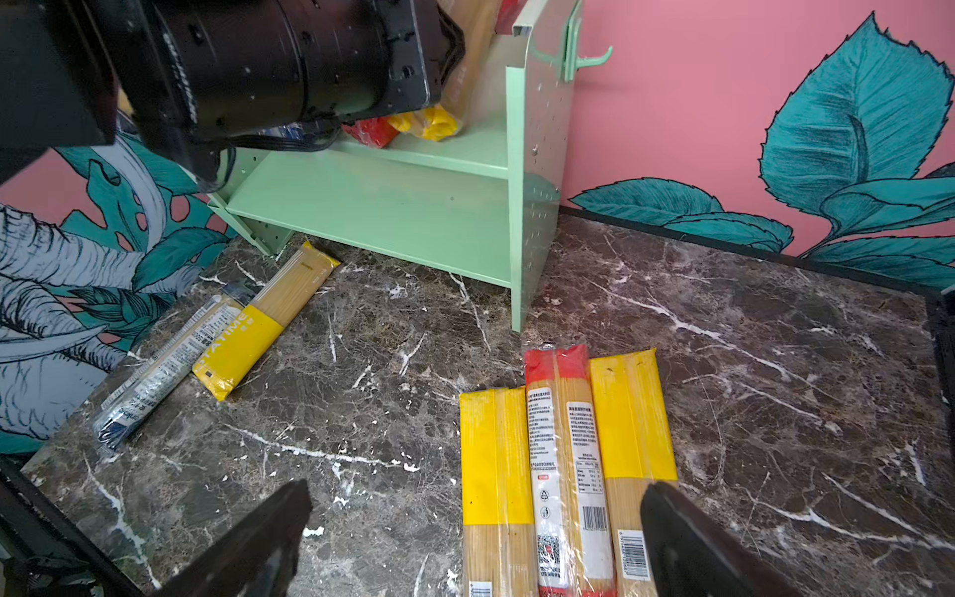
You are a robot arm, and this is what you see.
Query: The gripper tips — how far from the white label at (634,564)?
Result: 0.338 meters
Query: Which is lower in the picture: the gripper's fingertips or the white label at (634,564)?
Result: the white label at (634,564)
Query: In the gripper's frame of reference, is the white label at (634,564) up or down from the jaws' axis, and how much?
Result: down by 0.270 meters
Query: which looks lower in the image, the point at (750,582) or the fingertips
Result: the point at (750,582)
